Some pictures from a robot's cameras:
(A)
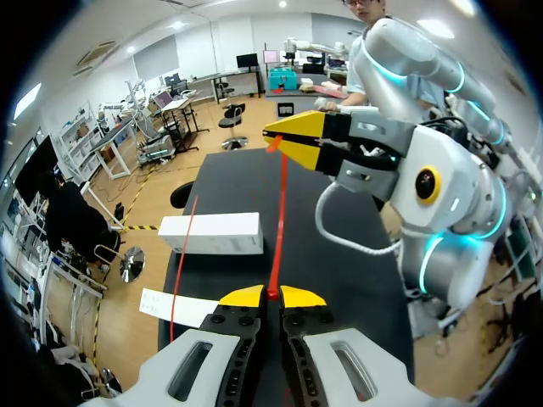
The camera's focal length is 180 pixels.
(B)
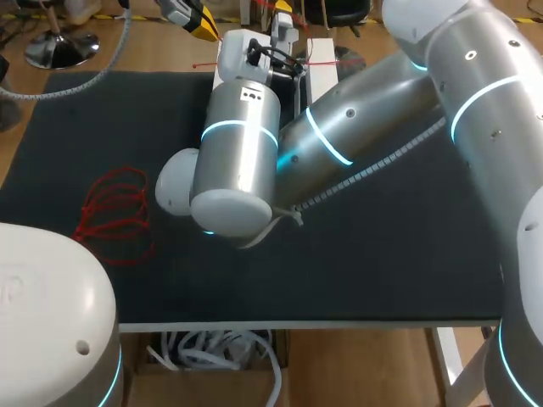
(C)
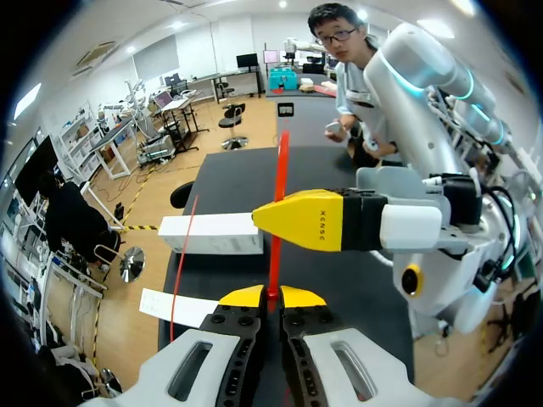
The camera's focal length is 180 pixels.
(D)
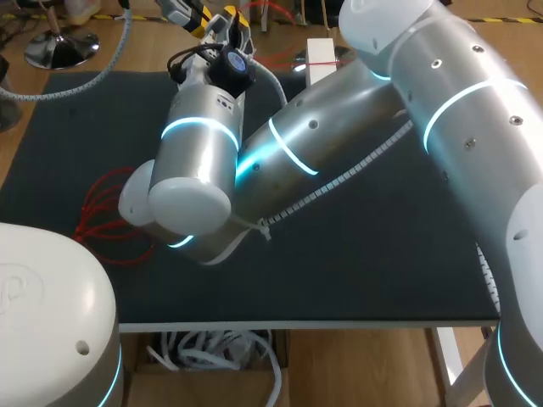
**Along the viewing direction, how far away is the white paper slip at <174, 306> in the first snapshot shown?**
I'd say 0.29 meters.

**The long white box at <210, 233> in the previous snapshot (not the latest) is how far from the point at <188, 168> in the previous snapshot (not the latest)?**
Roughly 2.05 meters.

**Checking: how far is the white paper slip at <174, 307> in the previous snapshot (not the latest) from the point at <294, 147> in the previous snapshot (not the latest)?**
It comes to 0.78 meters.

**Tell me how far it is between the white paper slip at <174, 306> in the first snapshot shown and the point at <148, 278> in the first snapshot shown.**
approx 1.32 meters

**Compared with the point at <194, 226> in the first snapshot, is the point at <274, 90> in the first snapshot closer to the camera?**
No

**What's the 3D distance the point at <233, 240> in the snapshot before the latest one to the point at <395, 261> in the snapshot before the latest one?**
My estimate is 0.36 meters.

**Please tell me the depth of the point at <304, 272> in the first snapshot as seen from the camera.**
Looks like 0.45 meters.

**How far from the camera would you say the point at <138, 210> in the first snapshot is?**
Around 1.69 meters.

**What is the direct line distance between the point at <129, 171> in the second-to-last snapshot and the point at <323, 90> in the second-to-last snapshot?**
My estimate is 2.99 meters.

